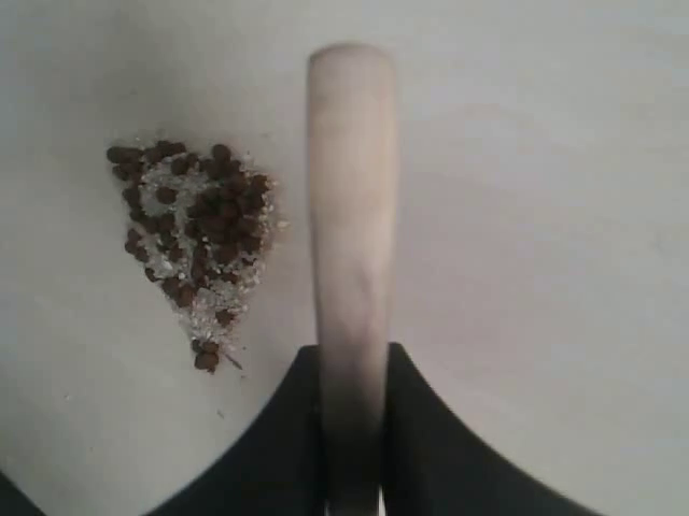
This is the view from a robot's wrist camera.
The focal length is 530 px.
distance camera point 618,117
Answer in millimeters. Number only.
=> 145
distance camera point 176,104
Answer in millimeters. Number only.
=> 227
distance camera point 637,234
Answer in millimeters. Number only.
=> 148
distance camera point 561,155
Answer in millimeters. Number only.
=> 154
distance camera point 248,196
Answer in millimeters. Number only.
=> 209
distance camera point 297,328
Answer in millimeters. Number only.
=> 218
